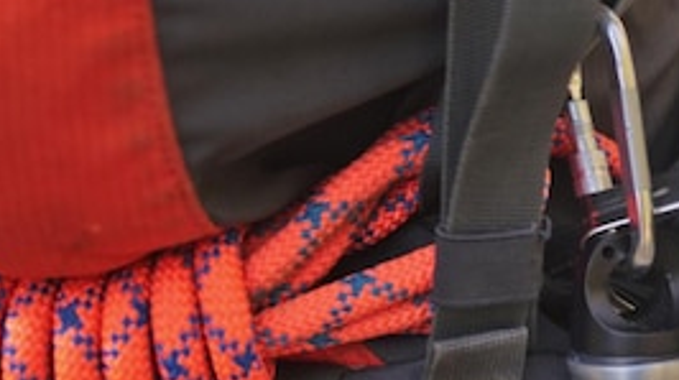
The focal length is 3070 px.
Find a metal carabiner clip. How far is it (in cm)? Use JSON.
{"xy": [624, 141], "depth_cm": 75.2}
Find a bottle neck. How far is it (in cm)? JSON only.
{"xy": [636, 378], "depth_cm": 74.2}
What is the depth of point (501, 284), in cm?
73.2
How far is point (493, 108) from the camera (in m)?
0.72
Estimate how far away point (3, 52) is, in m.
0.68
